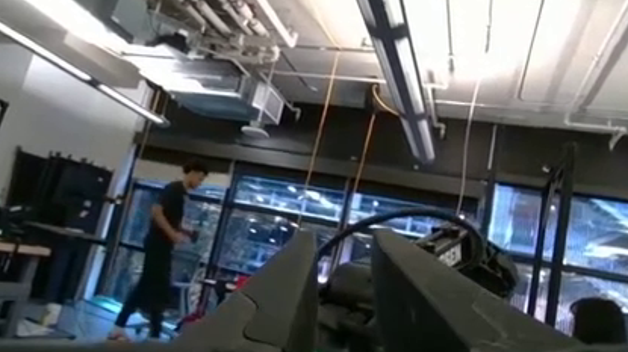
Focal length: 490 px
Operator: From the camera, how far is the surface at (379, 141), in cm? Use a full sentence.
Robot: In this image, the depth of the surface at (379, 141) is roughly 480.3 cm.
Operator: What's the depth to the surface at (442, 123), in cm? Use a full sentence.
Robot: In this image, the depth of the surface at (442, 123) is roughly 457.5 cm.
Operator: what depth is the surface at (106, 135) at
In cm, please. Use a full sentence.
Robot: The surface at (106, 135) appears at a camera distance of 530.1 cm.
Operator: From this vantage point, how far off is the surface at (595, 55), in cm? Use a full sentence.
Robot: The surface at (595, 55) lies at roughly 316.2 cm from the camera.
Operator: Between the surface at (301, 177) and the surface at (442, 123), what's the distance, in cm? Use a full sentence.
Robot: The estimated distance from the surface at (442, 123) to the surface at (301, 177) is 149.0 cm.
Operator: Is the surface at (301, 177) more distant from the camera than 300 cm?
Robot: Yes.
